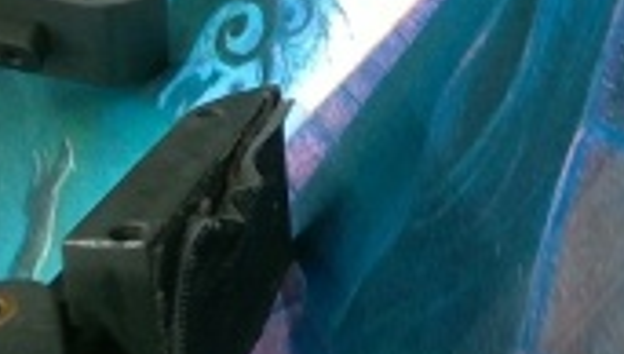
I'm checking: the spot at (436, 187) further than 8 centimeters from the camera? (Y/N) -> Y
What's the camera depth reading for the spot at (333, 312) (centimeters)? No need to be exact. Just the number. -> 9
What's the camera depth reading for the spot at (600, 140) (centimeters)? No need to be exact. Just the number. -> 8
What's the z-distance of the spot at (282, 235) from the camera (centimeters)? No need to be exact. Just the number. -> 10
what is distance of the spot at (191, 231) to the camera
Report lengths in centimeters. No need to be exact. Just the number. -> 7
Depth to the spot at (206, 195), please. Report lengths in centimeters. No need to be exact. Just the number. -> 8
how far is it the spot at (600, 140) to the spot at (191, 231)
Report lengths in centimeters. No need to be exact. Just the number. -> 4
